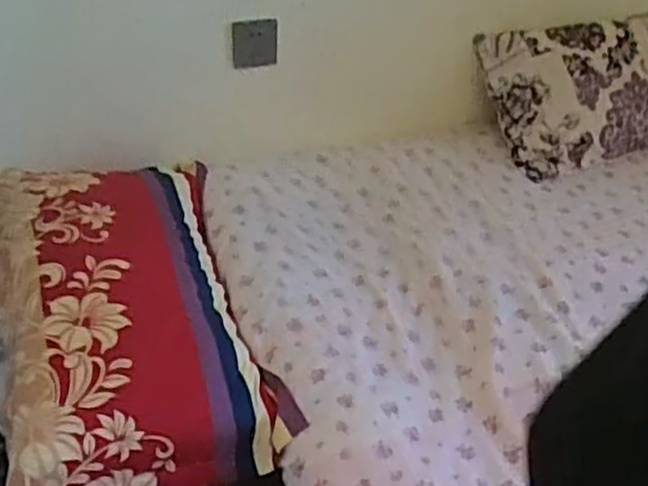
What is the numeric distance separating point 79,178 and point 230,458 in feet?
1.88

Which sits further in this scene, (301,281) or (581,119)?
(581,119)

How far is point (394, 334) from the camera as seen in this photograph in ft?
3.72

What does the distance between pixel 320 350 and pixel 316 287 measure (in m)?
0.15

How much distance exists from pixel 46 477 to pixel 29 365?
0.529ft

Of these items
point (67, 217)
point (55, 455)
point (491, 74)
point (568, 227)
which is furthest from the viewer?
point (491, 74)

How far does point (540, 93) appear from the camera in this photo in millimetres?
1478

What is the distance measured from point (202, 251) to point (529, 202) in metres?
0.61

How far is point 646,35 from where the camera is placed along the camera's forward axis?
1511 millimetres

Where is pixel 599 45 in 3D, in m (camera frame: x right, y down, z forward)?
(0.544, -0.389, 1.485)

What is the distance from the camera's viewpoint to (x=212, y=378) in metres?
1.06

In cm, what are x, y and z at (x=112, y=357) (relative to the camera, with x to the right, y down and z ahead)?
(-28.8, 15.8, 103.7)

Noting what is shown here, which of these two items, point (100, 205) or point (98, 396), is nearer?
point (98, 396)

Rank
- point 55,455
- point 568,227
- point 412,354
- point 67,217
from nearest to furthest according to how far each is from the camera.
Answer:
point 55,455 → point 412,354 → point 67,217 → point 568,227

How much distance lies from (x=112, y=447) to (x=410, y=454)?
386 millimetres

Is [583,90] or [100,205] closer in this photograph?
[100,205]

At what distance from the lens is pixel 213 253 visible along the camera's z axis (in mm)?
1285

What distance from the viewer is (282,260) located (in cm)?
126.1

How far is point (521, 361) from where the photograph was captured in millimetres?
1067

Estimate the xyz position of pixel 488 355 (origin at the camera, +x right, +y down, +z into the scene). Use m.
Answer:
(0.236, 0.162, 1.071)

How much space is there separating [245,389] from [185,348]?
104 millimetres

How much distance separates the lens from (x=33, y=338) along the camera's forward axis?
106.8cm

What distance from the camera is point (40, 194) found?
4.230ft
